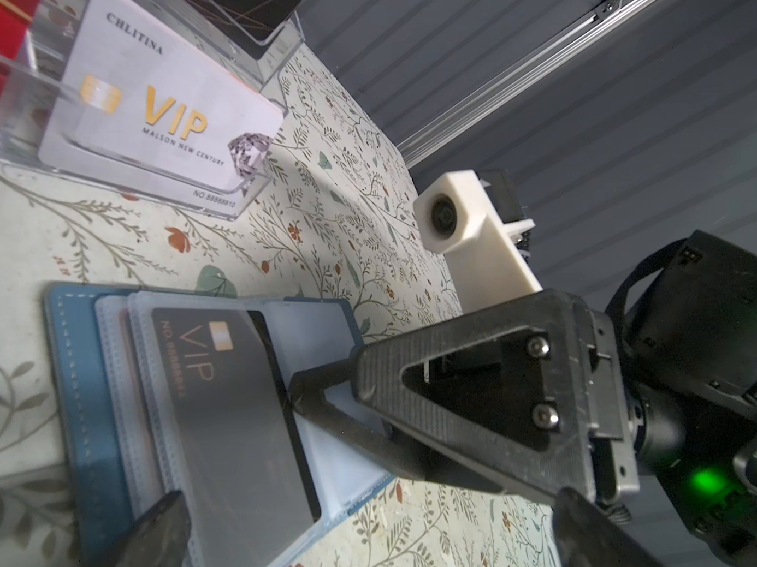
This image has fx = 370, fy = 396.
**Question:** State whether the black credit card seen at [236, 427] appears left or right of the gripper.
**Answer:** Left

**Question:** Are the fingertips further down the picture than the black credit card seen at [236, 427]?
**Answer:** Yes

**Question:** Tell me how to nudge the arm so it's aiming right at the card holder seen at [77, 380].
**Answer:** 3.1 in left / 0.9 in up

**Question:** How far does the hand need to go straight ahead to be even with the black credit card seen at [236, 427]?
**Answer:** 1.5 in

